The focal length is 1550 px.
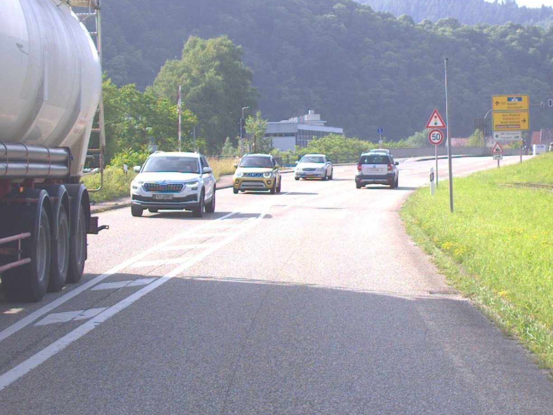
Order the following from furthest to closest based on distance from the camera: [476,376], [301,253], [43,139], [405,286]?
[301,253] > [405,286] > [43,139] > [476,376]

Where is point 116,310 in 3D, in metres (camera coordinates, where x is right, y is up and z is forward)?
(-1.55, -0.99, 15.09)

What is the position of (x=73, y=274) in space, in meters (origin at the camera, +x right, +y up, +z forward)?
(-2.39, -0.78, 18.25)

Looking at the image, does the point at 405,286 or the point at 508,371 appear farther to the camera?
the point at 405,286

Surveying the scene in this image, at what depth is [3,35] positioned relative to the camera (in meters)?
13.7

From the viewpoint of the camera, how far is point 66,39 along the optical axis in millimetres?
17131

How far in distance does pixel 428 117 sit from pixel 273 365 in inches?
1877

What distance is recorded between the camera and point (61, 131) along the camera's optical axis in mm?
18589

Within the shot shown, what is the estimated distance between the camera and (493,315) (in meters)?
15.0

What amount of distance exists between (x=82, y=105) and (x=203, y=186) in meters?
21.1

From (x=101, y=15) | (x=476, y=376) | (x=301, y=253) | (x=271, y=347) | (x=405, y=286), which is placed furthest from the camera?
(x=301, y=253)

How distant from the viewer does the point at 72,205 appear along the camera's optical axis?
17.9 meters

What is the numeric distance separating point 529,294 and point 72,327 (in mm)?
4606

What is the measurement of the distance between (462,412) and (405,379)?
1.22 metres

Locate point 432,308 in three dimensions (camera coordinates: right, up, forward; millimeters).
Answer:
(1569, -1007, 15604)

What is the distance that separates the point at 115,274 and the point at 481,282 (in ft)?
15.3

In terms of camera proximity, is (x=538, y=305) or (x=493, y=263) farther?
(x=493, y=263)

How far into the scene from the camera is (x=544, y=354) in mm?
11783

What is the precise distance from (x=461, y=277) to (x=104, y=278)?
4.43 metres

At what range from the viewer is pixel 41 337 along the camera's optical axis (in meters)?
12.8

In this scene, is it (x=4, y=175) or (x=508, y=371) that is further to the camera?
(x=4, y=175)

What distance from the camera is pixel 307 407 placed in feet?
30.9

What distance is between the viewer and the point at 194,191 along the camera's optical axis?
4002 cm
